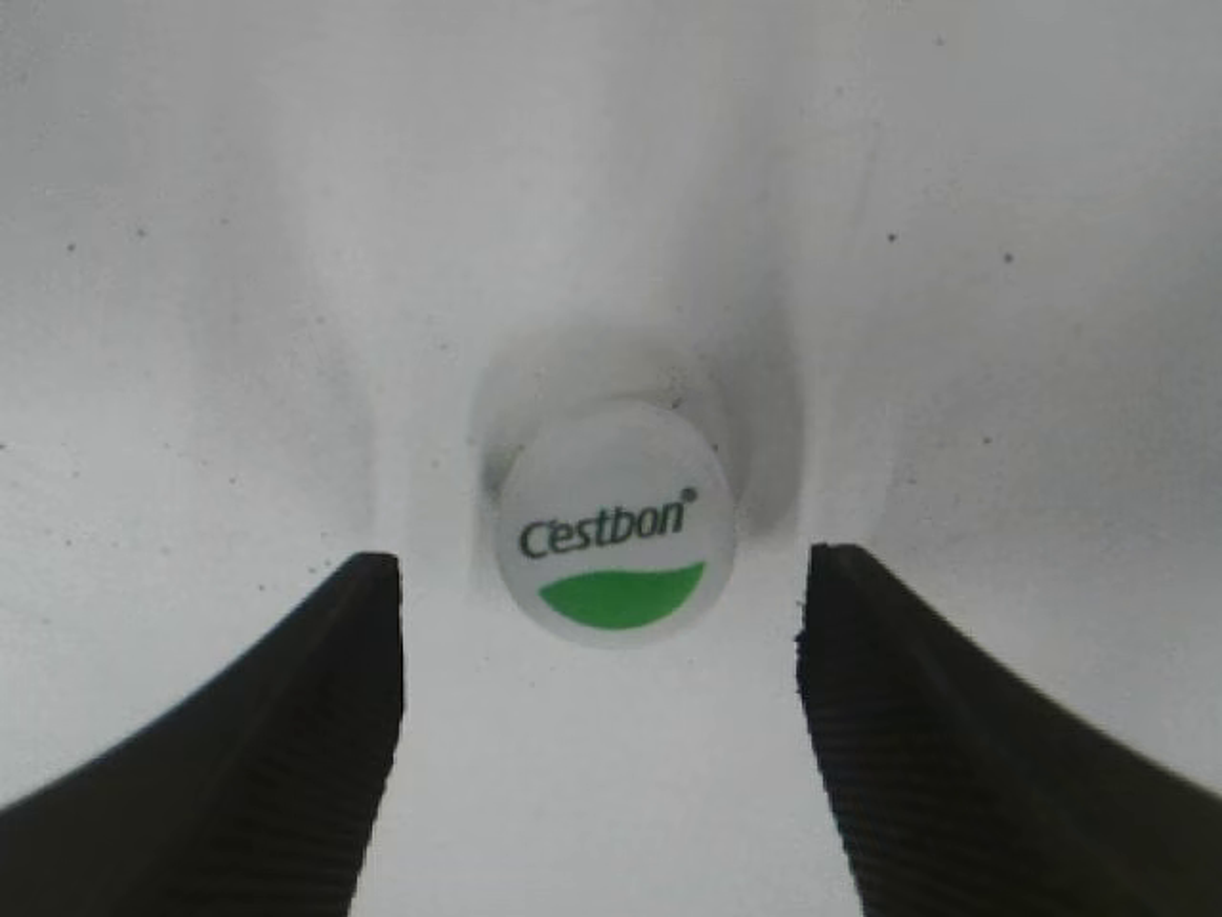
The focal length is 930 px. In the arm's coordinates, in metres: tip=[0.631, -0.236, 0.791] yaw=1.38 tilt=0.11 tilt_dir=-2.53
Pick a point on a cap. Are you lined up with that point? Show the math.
Cap: at (613, 522)
Where the gripper would land: (606, 620)
Gap right in the picture ≈ 0.000 m
Gap up in the picture ≈ 0.015 m
Picture right, in the arm's axes = (cos(yaw), sin(yaw)) = (cos(1.38), sin(1.38)) = (0.190, 0.982)
Picture up, in the arm's axes = (-sin(yaw), cos(yaw)) = (-0.982, 0.190)
Move = gap right × picture right + gap up × picture up = 0.000 × (0.190, 0.982) + 0.015 × (-0.982, 0.190) = (-0.015, 0.003) m
New position = tip + move = (0.631, -0.236) + (-0.015, 0.003) = (0.616, -0.233) m
Length of the move = √((-0.015)² + 0.003²) = 0.015 m
Lined up (within 0.02 m)? 0.015 < 0.02, so yes
